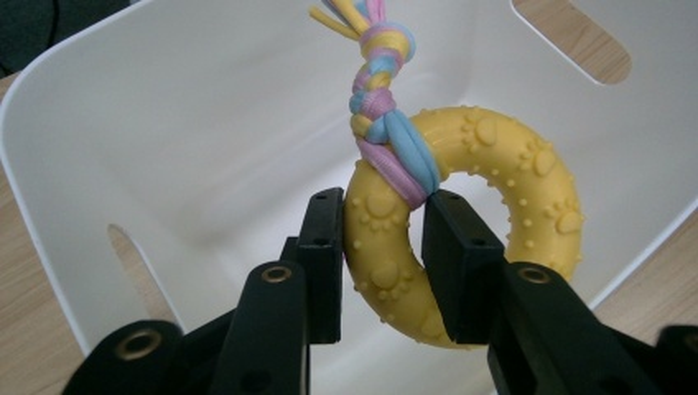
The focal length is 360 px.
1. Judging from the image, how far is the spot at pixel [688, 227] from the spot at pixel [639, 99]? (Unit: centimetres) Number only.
14.8
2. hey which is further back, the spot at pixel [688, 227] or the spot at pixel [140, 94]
spot at pixel [688, 227]
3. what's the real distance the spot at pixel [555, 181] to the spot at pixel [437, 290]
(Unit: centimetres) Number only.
4.3
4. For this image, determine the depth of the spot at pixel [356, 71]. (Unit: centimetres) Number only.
26.1
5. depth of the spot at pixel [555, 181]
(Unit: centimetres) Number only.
9.3
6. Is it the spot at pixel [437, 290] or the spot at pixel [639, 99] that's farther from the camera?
spot at pixel [639, 99]
